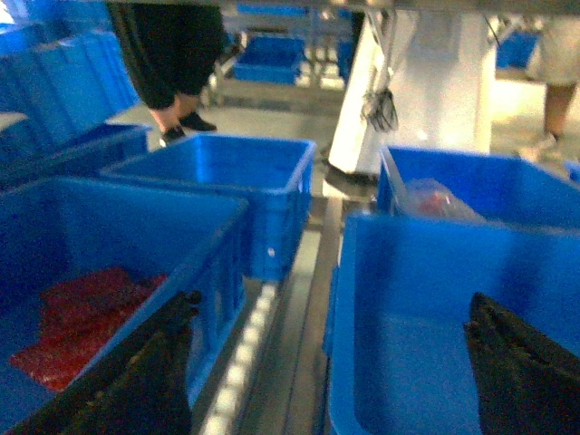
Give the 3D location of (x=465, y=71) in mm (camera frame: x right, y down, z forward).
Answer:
(512, -480, 1123)

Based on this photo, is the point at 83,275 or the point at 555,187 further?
the point at 555,187

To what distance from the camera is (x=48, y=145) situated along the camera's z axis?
648mm

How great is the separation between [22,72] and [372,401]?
2.413 ft

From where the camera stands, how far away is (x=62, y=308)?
1.558 ft

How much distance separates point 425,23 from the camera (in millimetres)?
1081

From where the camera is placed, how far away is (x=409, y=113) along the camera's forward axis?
3.852 feet

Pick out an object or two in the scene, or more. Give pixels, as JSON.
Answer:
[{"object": "blue crate", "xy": [91, 227]}]

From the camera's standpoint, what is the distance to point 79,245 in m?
0.581

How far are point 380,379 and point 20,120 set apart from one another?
67.5 centimetres

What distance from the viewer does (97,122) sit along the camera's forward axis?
2.561 feet

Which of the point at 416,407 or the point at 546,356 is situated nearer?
the point at 546,356

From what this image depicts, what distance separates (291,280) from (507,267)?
36.4 centimetres

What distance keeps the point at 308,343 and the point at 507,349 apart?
0.402m

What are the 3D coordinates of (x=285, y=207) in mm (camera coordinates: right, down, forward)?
(-22, -28, 566)

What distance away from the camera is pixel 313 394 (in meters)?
0.399

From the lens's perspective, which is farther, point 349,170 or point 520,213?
point 349,170

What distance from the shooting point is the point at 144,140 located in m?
0.941
